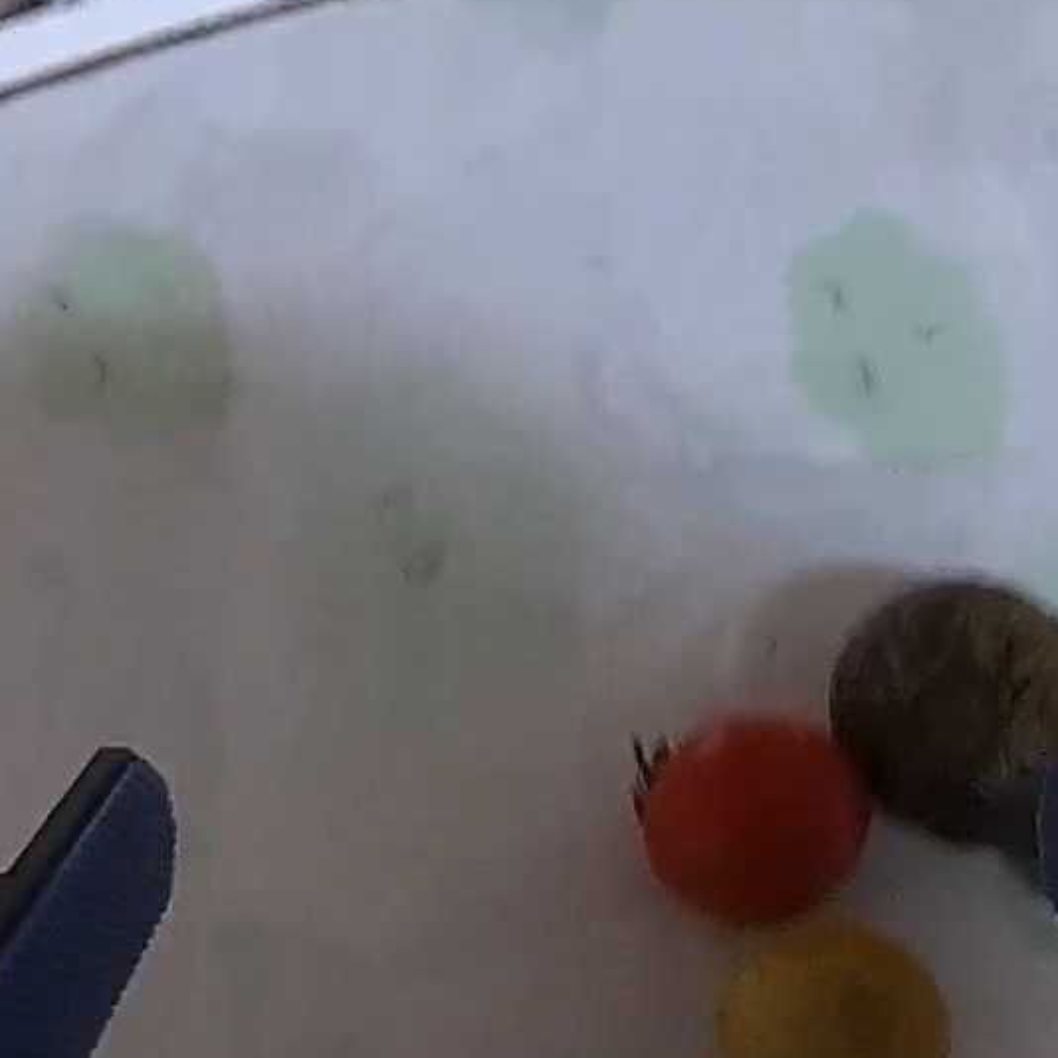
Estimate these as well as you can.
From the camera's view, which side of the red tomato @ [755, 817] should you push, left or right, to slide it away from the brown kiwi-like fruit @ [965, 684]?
Right
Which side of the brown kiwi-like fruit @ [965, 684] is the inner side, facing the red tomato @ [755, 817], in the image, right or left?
Left
